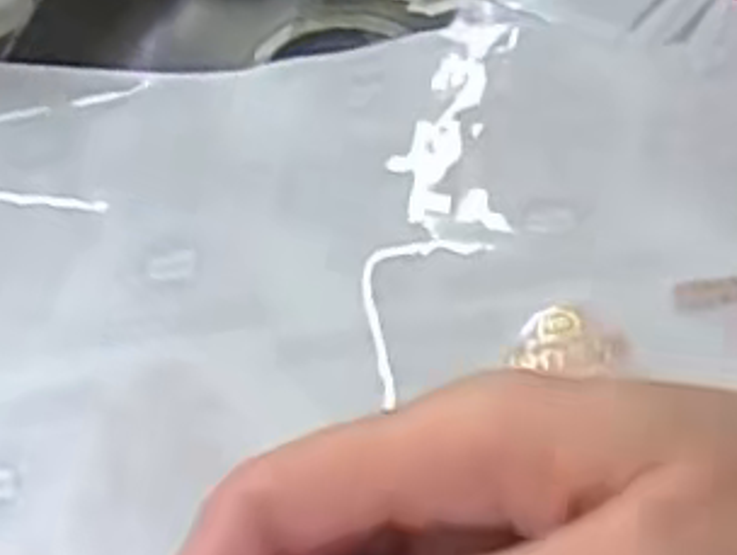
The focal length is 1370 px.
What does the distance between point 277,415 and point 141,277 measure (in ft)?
0.272

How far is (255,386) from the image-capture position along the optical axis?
1.501 ft

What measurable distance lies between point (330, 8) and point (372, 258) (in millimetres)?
312

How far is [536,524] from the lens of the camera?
0.752 ft

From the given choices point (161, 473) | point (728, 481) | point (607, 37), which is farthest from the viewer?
point (607, 37)

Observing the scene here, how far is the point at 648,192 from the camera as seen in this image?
1.627ft

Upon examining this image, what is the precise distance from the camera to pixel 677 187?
0.496 metres

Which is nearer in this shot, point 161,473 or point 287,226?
point 161,473

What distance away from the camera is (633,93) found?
54.2cm

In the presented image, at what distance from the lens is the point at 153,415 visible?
0.454 m

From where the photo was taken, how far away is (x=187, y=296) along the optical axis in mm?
487

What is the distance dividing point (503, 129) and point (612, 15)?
0.090m

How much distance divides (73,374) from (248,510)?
0.250 m

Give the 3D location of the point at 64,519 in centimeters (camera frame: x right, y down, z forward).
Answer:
(-9.4, 7.5, 43.4)

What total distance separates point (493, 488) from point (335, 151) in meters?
0.325

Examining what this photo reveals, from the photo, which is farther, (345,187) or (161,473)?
(345,187)

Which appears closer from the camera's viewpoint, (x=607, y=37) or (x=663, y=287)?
(x=663, y=287)

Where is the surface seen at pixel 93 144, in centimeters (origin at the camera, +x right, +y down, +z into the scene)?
(-11.2, -5.4, 56.0)

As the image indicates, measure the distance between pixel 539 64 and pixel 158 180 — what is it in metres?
0.161

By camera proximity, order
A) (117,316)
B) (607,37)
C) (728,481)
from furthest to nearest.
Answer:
(607,37), (117,316), (728,481)

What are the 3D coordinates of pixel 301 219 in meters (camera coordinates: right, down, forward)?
(-0.025, -0.022, 0.513)

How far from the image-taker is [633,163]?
1.677ft

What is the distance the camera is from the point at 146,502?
43.3cm
